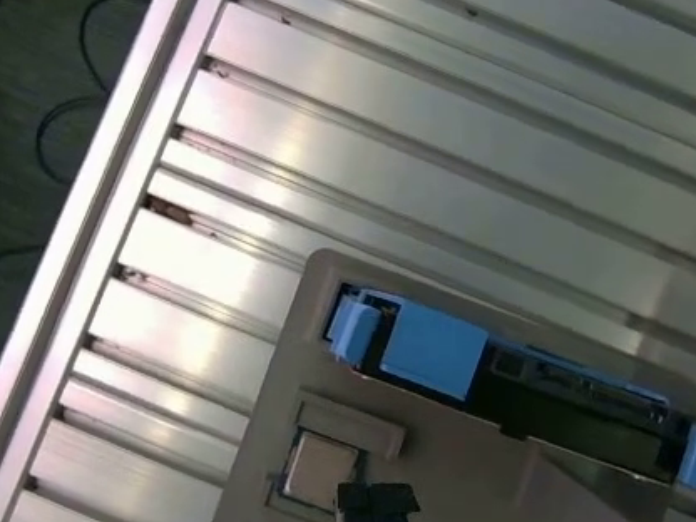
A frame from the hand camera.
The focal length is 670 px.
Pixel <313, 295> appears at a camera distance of 13.4 in.
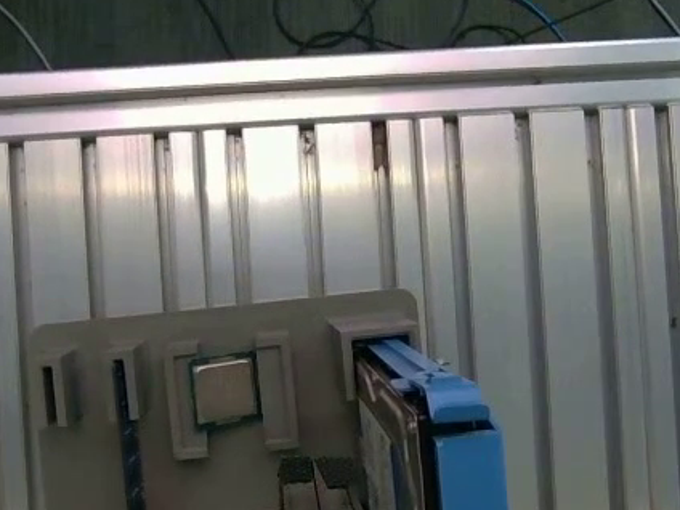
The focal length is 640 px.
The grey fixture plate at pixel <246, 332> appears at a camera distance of 13.2 in.
